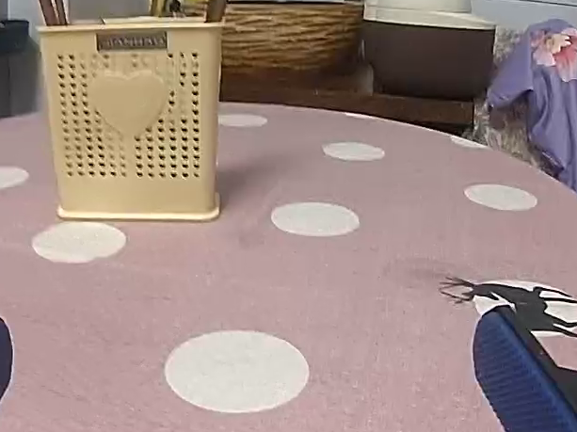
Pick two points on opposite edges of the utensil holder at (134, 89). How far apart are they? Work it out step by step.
Actual span: about 13.2 cm
Edges: (48, 119), (216, 119)
Apparent span = 216 - 48 = 168 px
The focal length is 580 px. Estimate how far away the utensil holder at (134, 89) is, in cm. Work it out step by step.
Distance = focal length * actual span / apparent span = 580 * 13.2 / 168 = 45.6 cm
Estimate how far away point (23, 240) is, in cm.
41.6
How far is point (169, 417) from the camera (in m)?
0.240
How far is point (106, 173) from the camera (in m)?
0.448
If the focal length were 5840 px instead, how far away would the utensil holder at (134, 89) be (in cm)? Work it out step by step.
Distance = focal length * actual span / apparent span = 5840 * 13.2 / 168 = 458.9 cm
